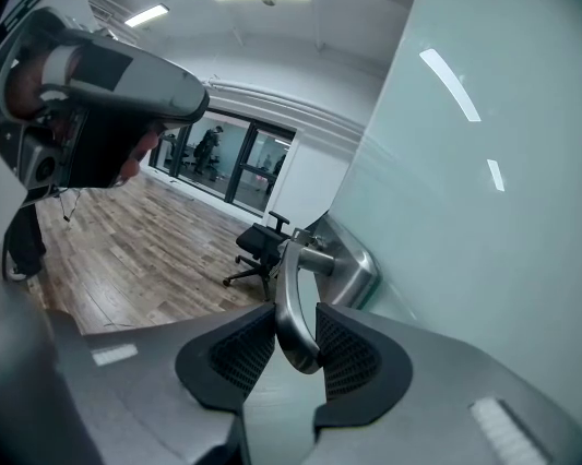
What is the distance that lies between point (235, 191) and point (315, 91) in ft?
7.057

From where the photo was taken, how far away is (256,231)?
1459 millimetres

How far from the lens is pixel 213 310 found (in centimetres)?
110.2

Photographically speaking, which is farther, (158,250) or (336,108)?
(336,108)

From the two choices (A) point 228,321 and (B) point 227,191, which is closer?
(A) point 228,321

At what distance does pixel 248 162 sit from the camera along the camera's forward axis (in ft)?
9.039

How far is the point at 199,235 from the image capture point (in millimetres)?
1851

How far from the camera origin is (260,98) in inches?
80.02

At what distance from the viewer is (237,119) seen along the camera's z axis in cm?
259.2

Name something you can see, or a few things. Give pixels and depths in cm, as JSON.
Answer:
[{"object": "curved silver metal lever handle", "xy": [291, 308], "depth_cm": 9.8}]

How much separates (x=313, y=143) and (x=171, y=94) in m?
2.626

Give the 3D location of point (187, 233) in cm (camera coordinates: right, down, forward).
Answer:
(-123.0, 1.5, 178.2)

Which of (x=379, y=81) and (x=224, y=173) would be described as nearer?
(x=379, y=81)

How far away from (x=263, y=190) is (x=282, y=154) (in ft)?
2.314

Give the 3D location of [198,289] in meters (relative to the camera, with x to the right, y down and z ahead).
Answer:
(-0.744, 0.463, 1.197)

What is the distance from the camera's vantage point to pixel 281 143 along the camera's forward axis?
2.587 meters

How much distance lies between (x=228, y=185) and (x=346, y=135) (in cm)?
216.8

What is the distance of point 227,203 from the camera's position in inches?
111.96
